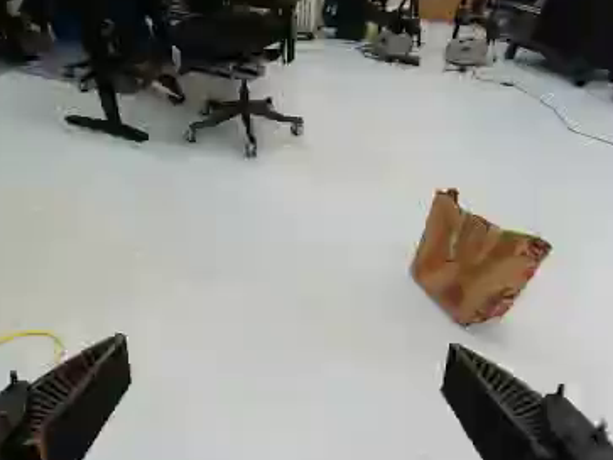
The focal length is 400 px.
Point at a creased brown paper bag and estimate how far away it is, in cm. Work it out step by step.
Pixel: (473, 266)
Edge pixels: (422, 237), (519, 292)
Apparent size = sqrt((519 - 422)^2 + (292 - 237)^2) = 112 px
True size: about 33.8 cm
Distance from the camera = focal length * true size / apparent size = 400 * 33.8 / 112 = 120.7 cm
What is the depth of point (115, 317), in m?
1.286
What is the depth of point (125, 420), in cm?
102.9
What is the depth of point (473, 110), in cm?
274.9
